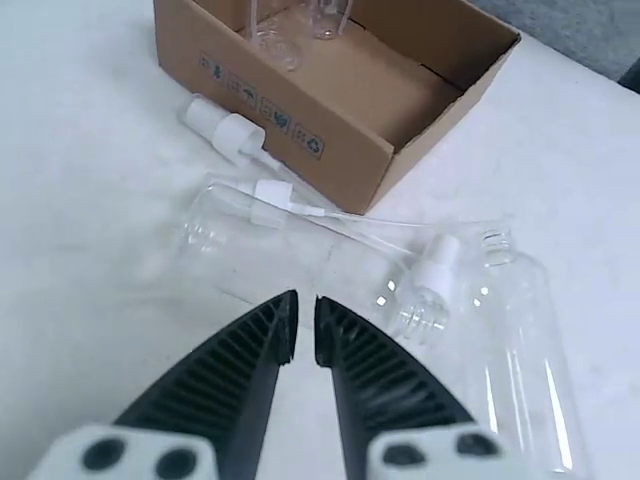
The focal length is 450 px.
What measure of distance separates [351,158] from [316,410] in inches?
4.44

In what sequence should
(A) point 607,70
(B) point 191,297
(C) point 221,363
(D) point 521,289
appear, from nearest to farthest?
(C) point 221,363 → (B) point 191,297 → (D) point 521,289 → (A) point 607,70

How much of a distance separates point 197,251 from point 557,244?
0.199m

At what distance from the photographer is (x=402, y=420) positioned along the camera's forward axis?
0.084 metres

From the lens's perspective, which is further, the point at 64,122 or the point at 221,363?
the point at 64,122

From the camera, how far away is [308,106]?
212 mm

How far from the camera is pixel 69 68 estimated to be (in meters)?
0.253

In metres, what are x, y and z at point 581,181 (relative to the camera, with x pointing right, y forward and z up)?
(0.164, 0.294, 0.038)

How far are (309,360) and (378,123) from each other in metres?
0.155

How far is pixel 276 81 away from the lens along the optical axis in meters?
0.214

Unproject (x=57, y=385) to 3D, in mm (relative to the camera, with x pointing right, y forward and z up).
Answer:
(-102, 169, -54)

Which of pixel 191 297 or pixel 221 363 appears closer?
pixel 221 363

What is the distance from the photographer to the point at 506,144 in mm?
298

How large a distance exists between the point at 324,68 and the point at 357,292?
0.159 m

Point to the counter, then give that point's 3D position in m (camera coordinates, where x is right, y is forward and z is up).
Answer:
(80,249), at (-0.109, 0.198, -0.004)

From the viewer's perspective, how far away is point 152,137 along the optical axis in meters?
0.239

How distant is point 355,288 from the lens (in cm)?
21.8

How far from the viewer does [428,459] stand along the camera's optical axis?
72mm
